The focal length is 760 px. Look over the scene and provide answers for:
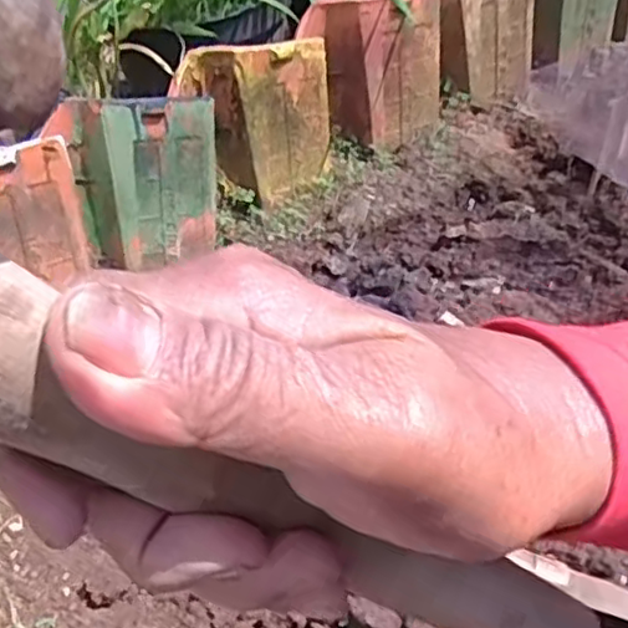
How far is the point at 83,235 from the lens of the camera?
924 mm

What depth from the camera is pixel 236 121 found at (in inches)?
38.45

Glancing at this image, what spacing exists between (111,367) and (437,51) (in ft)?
3.47

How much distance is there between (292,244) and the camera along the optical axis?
978 millimetres

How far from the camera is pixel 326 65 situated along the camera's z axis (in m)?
1.01

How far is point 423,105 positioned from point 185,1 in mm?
379

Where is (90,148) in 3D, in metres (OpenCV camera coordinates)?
(-0.271, -0.200, 0.910)

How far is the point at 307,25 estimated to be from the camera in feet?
3.40

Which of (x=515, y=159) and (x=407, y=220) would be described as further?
(x=515, y=159)

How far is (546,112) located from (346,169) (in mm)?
363

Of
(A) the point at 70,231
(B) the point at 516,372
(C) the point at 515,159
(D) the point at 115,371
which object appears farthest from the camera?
(C) the point at 515,159

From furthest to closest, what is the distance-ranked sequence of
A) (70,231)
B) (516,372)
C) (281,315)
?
(70,231)
(516,372)
(281,315)

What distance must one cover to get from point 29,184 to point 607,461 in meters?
0.82

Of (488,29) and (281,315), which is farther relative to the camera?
(488,29)

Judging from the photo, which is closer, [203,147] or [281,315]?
[281,315]

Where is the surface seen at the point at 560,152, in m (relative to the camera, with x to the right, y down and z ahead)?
(0.366, -0.240, 1.136)

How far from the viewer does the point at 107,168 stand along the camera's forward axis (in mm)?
917

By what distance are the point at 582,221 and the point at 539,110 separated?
0.913ft

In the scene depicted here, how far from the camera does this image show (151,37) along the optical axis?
976mm

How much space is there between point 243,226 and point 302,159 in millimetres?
124

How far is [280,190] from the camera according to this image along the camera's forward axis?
1028mm

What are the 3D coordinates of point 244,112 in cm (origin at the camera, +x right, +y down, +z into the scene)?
(-8.9, -25.8, 96.7)

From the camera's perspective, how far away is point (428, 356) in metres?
0.14
